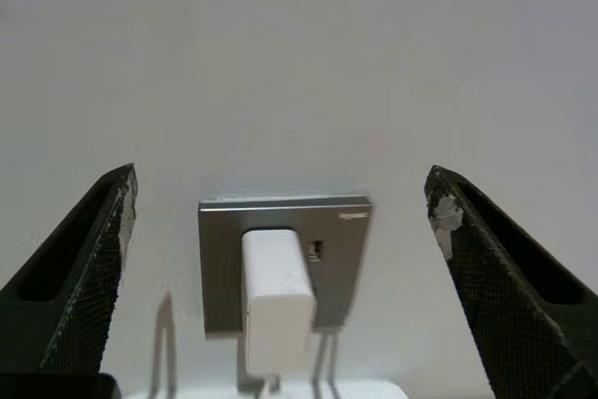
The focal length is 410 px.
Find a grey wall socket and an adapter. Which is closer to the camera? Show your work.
Grey wall socket: pixel (221, 267), depth ≈ 21.9 cm
Adapter: pixel (277, 299), depth ≈ 18.0 cm
Compare the depths: 18.0 < 21.9
Closer: adapter
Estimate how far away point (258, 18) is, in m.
0.17
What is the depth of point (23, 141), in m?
0.19
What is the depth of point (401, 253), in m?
0.23
